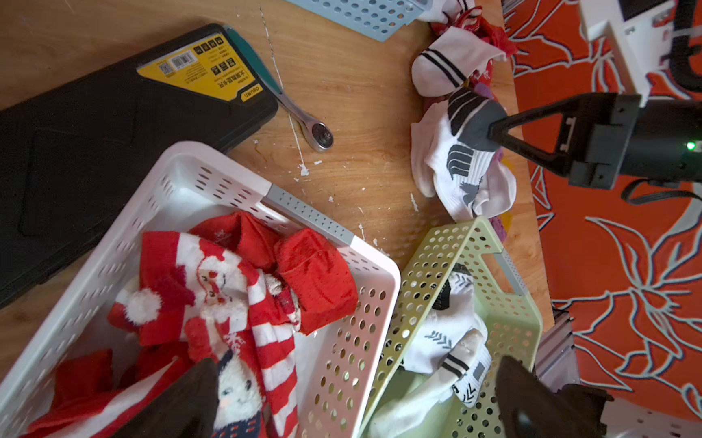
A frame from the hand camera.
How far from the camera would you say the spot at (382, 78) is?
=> Roughly 386 mm.
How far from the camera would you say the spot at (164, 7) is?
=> Roughly 247 mm.
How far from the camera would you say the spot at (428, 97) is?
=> Roughly 411 mm.
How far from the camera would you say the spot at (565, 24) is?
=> Roughly 590 mm.
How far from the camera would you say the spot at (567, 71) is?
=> Roughly 598 mm.
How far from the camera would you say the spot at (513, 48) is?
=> Roughly 560 mm.
